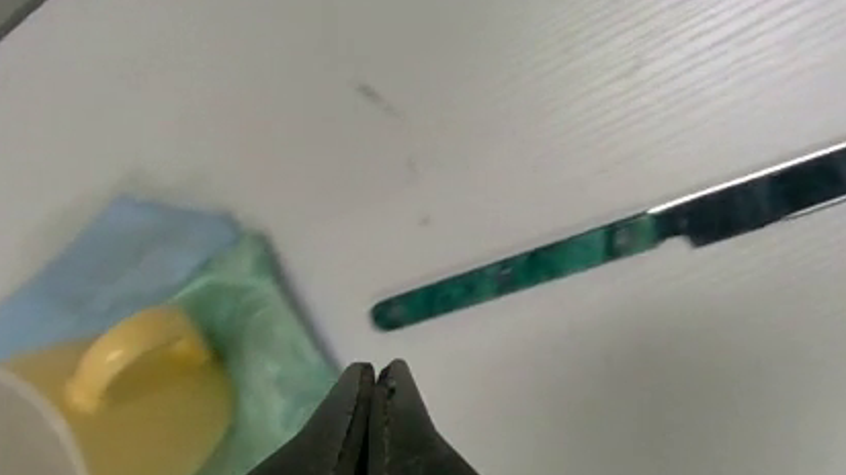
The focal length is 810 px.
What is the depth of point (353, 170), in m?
0.320
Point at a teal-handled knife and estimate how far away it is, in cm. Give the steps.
Location: (793, 187)
Endpoints: (712, 188), (729, 237)
Apparent size = √((729 - 712)² + (237 - 188)²) = 52 px
Physical size ≈ 1.7 cm
Distance = focal length × physical size / apparent size = 810 × 1.7 / 52 = 26.5 cm
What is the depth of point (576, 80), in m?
0.281
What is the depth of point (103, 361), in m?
0.268
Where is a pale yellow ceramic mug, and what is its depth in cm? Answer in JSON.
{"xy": [82, 426], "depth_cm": 26.8}
